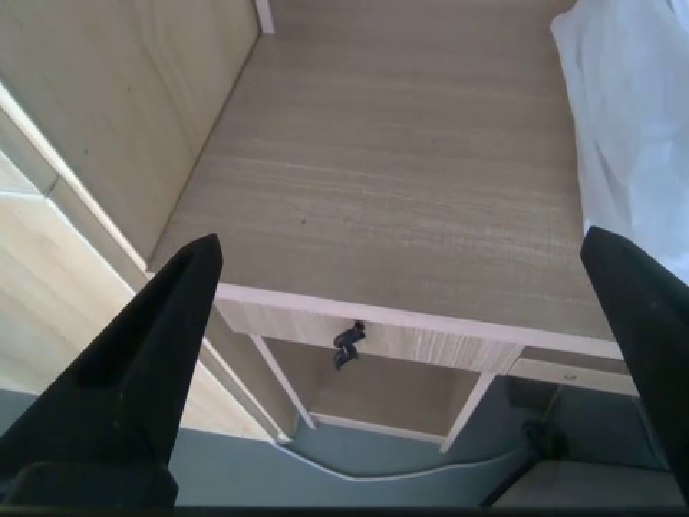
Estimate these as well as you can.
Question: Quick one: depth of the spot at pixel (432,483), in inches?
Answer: 37.1

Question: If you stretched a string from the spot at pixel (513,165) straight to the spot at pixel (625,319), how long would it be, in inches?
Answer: 13.9

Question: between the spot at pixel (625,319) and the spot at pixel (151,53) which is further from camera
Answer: spot at pixel (151,53)

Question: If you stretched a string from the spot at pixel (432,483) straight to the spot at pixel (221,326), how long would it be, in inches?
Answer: 25.3

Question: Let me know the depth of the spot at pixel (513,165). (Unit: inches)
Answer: 17.0

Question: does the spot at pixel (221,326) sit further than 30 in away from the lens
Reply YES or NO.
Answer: NO

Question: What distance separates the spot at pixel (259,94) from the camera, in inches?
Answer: 19.7

